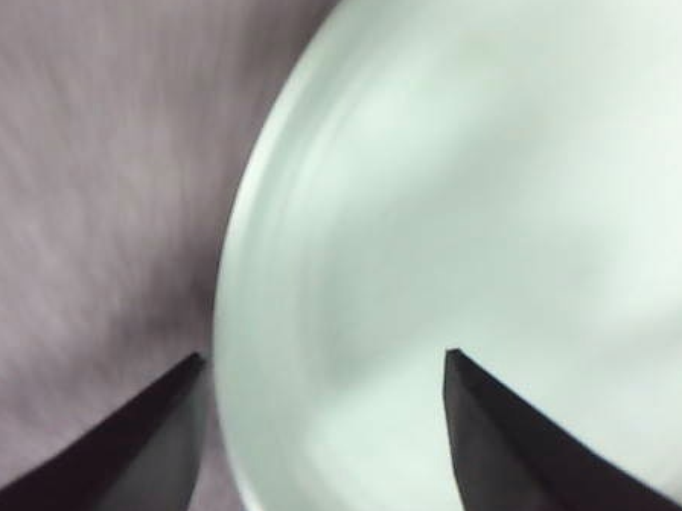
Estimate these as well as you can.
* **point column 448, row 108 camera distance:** 16.5 centimeters
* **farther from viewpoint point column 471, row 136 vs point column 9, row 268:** point column 471, row 136
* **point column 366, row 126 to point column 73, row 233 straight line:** 6.9 centimeters
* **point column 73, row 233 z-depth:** 14.9 centimeters
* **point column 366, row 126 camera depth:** 15.7 centimeters
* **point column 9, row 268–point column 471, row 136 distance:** 11.0 centimeters
